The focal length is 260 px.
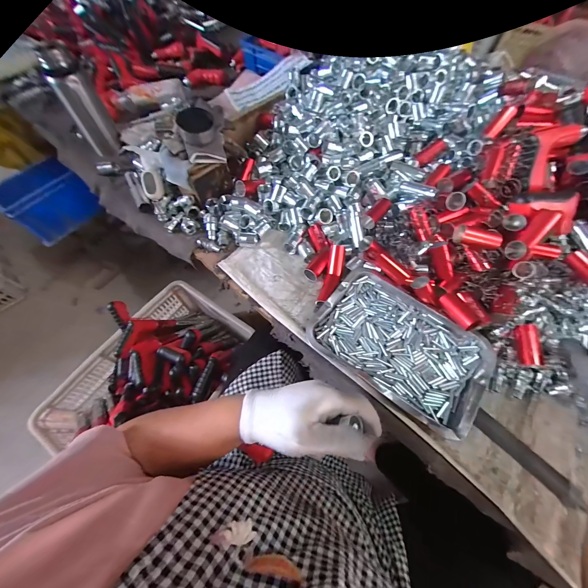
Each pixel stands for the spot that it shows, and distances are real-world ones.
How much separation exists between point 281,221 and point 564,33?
5.815 feet

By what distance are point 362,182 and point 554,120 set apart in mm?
373

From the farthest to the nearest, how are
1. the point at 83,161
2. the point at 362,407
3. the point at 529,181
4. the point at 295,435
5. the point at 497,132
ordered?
the point at 83,161 > the point at 497,132 > the point at 529,181 > the point at 362,407 > the point at 295,435

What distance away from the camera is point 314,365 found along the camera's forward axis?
449mm

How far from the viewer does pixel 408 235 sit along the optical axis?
0.48 meters

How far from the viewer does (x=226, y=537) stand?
0.19m

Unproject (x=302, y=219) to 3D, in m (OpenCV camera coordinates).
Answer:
(0.019, -0.154, 0.535)

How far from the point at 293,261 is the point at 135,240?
107.2 centimetres

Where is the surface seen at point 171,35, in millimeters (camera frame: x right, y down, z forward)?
(-432, -914, 913)

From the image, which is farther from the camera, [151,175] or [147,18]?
[147,18]

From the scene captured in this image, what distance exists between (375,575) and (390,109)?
78.3 cm

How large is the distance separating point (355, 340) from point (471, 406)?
17.6 cm

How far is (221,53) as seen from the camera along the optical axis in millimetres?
907

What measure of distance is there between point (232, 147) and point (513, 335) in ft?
2.03

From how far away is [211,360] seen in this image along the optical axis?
0.67 metres

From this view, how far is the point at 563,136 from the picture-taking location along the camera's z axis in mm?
446

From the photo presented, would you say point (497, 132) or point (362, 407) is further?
point (497, 132)

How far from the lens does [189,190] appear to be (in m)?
0.52

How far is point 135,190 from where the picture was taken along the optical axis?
57.6 centimetres

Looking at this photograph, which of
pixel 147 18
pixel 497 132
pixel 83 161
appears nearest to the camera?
pixel 497 132

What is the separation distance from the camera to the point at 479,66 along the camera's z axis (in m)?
0.58

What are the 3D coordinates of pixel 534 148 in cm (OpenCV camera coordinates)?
(42.4, -25.7, 45.5)

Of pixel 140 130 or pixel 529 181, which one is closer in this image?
pixel 529 181
